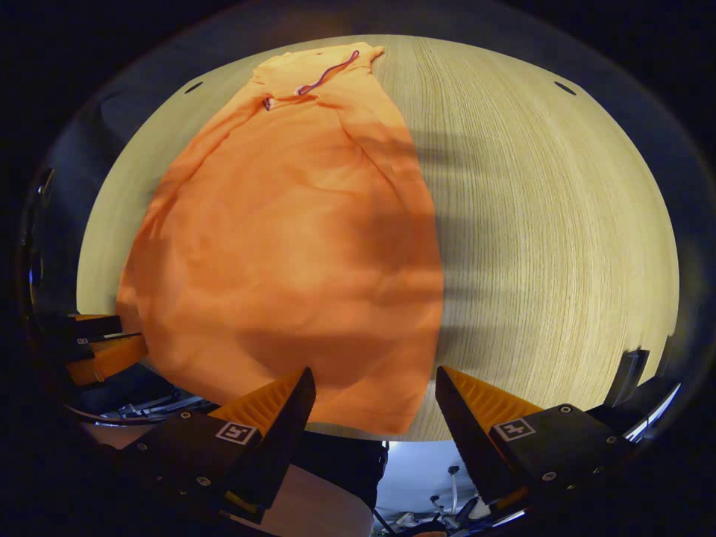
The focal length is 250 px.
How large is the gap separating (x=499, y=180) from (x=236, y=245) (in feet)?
0.690

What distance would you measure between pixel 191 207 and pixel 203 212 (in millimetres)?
21

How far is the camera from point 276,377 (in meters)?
0.145

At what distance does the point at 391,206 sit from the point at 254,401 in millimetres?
158

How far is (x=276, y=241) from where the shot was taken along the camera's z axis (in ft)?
0.519

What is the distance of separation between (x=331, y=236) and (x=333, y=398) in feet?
0.409

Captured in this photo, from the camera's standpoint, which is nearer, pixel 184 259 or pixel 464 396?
pixel 464 396

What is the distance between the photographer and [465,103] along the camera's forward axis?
17.7cm

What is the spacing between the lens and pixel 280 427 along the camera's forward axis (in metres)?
0.078

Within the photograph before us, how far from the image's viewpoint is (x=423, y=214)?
0.154 meters

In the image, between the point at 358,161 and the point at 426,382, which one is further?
the point at 358,161

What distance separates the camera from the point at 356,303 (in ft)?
0.476

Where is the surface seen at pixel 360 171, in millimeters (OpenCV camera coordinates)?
(1, -82, 164)

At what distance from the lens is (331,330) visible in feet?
0.467

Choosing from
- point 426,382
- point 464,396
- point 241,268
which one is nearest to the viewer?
point 464,396

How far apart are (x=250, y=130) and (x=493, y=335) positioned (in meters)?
0.287

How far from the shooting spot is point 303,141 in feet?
0.568

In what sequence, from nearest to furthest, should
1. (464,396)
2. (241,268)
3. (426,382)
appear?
1. (464,396)
2. (426,382)
3. (241,268)

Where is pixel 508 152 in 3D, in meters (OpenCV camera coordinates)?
(0.132, -0.119, 0.158)

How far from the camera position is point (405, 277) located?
146mm

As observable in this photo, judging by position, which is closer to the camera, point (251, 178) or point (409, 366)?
point (409, 366)

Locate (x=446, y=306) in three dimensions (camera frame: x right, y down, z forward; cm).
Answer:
(5.6, 2.7, 14.4)

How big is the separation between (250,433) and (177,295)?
0.156 meters
